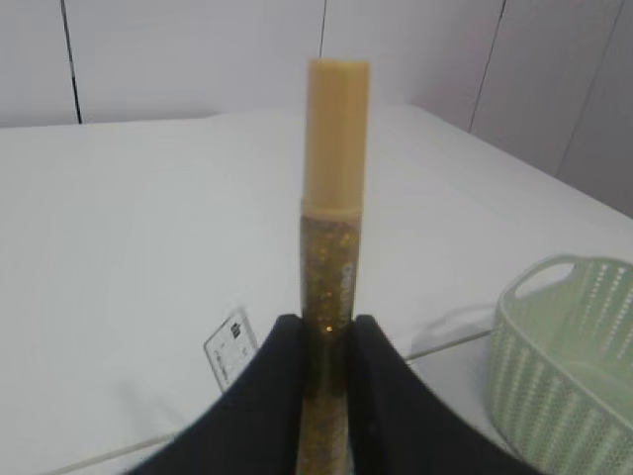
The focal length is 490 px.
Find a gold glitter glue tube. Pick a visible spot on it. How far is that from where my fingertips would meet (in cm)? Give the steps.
Where the fingertips would meet: at (326, 349), depth ≈ 12.0 cm
Gold glitter glue tube: at (333, 256), depth ≈ 10.6 cm
Ahead = object depth - fingertip depth = 10.6 - 12.0 = -1.4 cm
Right of the fingertips ≈ 0.1 cm
Down from the fingertips ≈ -2.4 cm
Straight-line distance = √(ahead² + right² + down²) = √((-1.4)² + 0.1² + (-2.4)²) = 2.8 cm
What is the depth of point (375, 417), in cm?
7.8
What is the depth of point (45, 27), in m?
0.668
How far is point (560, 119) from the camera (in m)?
1.118
